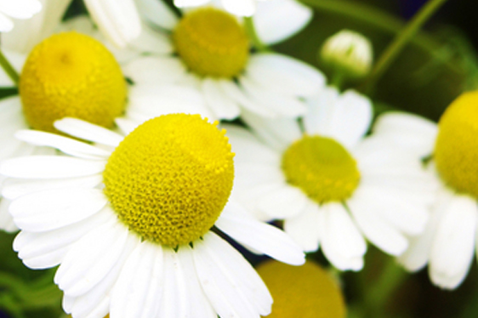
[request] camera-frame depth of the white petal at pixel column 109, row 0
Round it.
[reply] Its depth is about 9 cm.
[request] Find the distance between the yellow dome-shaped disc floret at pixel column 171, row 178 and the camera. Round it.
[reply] Maybe 7 cm.
